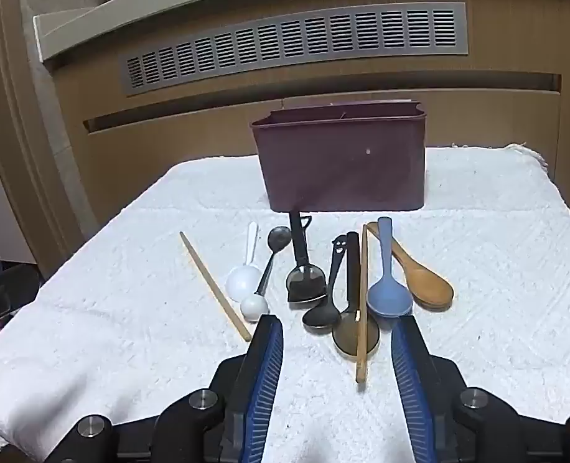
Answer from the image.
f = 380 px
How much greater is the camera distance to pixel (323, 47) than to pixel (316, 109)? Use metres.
About 0.074 metres

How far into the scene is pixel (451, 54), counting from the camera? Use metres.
About 0.475 metres

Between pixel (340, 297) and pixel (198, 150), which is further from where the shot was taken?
Pixel (198, 150)

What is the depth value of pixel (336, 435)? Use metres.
About 0.199 metres

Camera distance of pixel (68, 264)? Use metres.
About 0.437 metres

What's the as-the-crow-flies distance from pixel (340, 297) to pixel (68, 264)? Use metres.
About 0.351 metres

